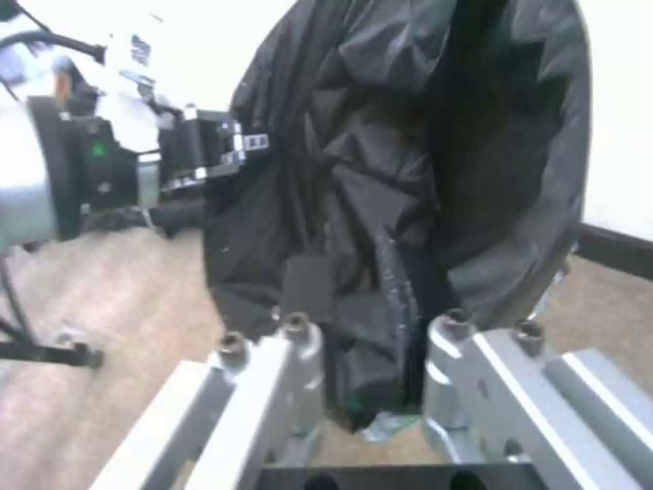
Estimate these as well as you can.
Of the two, the surface at <190, 231> and the surface at <206, 316>, which is closest to the camera?
the surface at <206, 316>
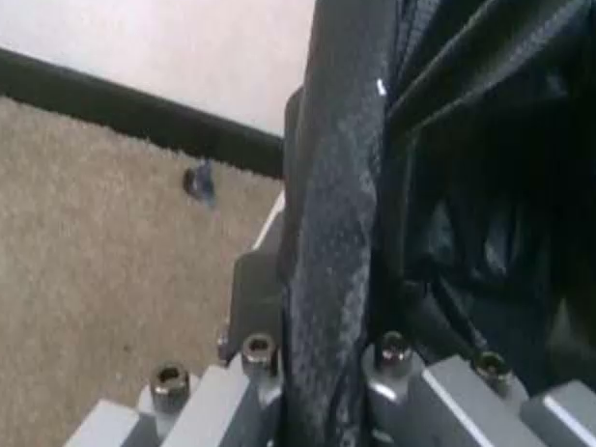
Of the two, the surface at <147, 192> and the surface at <562, 18>, which is closest to the camera?
the surface at <562, 18>
